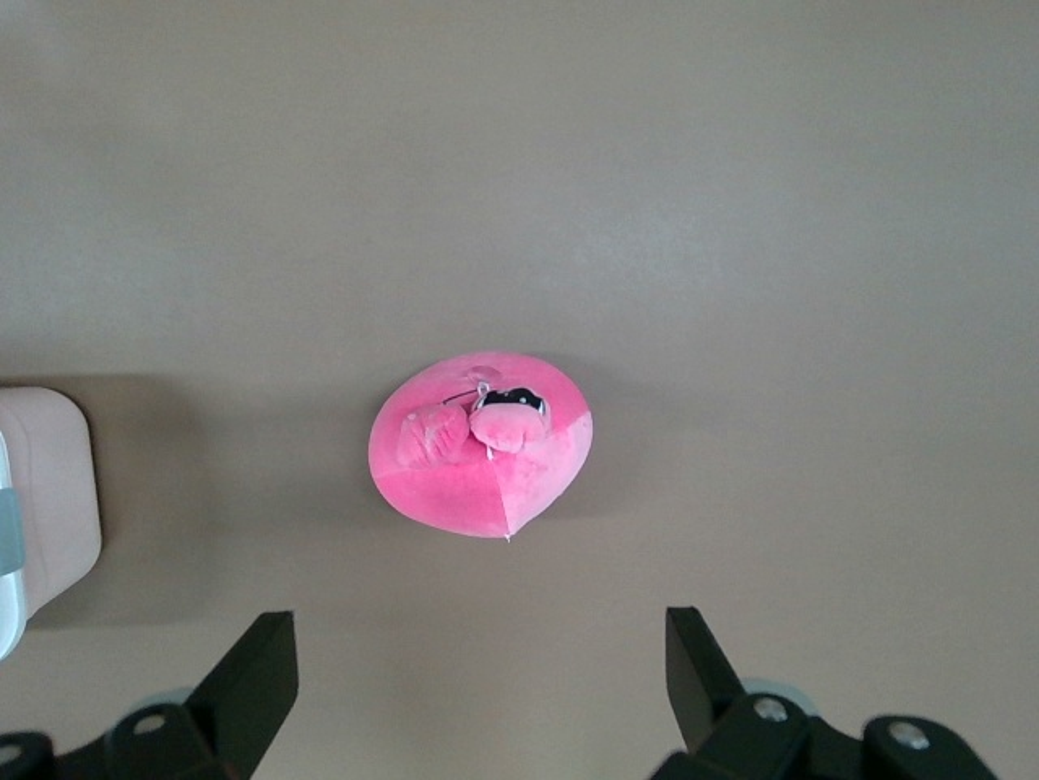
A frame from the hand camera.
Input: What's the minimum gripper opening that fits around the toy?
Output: Something like 174 mm.
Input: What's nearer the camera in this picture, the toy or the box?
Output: The toy, it seems.
